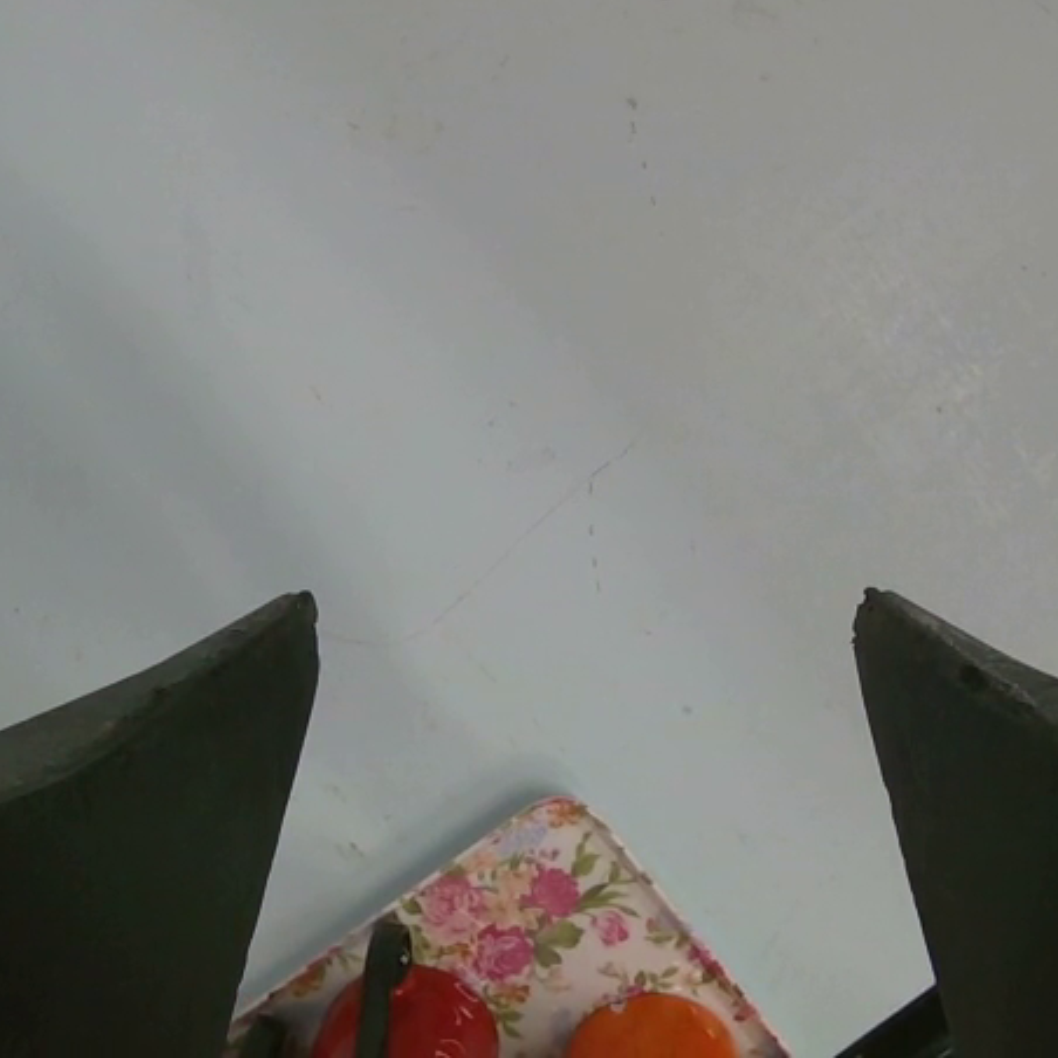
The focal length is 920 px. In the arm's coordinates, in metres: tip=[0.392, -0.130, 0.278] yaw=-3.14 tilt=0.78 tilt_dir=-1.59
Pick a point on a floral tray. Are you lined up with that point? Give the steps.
Floral tray: pixel (546, 916)
Going straight down, the gripper lands at: (580, 486)
Gap right in the picture ≈ -0.018 m
Gap up in the picture ≈ -0.209 m
Picture right, in the arm's axes = (cos(yaw), sin(yaw)) = (cos(-3.14), sin(-3.14)) = (-1.000, -0.002)
Picture up, in the arm's axes = (-sin(yaw), cos(yaw)) = (0.002, -1.000)
Move = gap right · picture right + gap up · picture up = -0.018 · (-1.000, -0.002) + (-0.209) · (0.002, -1.000) = (0.018, 0.209) m
New position = tip + move = (0.392, -0.130) + (0.018, 0.209) = (0.410, 0.079) m
Length of the move = √(0.018² + 0.209²) = 0.210 m
Lined up (within 0.02 m)? 0.210 ≥ 0.02, so no
